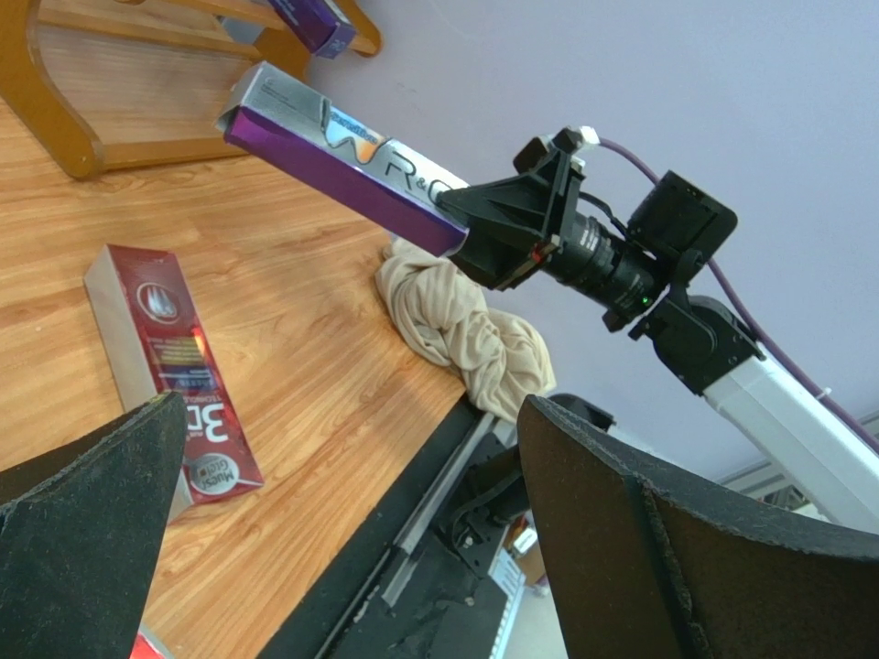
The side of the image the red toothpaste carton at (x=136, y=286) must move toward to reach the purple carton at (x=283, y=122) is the right.
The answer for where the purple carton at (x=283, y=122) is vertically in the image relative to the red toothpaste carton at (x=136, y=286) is up.
